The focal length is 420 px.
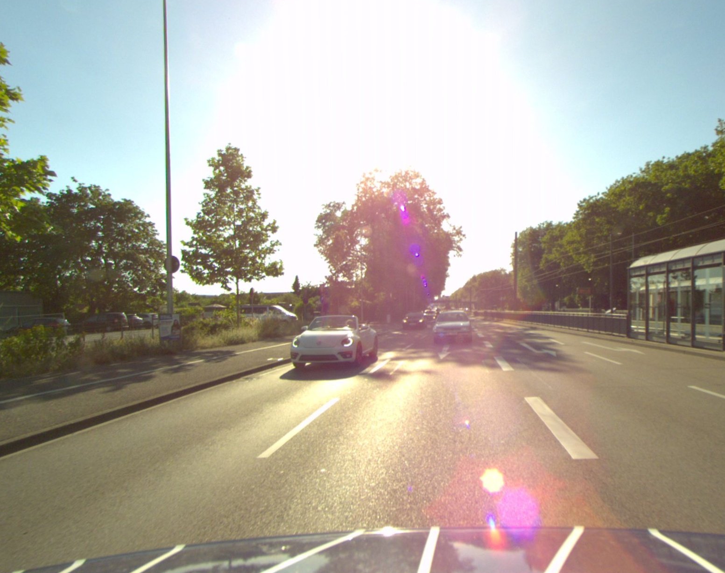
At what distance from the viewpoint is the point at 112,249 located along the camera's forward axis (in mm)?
50831

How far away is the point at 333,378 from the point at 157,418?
4.08m

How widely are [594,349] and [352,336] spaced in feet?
29.4

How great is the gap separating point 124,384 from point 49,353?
3125 millimetres

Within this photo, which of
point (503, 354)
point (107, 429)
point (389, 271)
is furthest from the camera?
point (389, 271)

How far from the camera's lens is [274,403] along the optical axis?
26.3 feet

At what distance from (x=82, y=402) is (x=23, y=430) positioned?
1656mm

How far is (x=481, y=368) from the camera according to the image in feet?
36.1

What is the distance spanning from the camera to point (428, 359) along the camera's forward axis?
13578mm

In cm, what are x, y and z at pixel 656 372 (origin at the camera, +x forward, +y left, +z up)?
(889, -699, -202)

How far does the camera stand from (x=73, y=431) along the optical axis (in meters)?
6.50

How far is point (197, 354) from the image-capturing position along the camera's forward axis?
1525cm

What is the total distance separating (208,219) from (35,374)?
11669mm

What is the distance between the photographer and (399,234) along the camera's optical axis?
146ft

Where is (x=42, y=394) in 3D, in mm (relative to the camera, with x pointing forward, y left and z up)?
(8998, 5793, -2054)

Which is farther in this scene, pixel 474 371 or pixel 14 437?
pixel 474 371

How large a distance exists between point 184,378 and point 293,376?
244 centimetres

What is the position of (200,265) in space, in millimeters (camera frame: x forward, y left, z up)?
(20291, 6771, 813)

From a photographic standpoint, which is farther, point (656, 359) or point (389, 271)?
point (389, 271)

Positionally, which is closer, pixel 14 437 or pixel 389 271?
pixel 14 437

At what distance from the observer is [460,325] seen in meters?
19.2

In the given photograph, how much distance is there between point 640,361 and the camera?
424 inches

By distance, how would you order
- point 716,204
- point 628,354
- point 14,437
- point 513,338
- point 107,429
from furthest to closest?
point 716,204 > point 513,338 > point 628,354 > point 107,429 > point 14,437
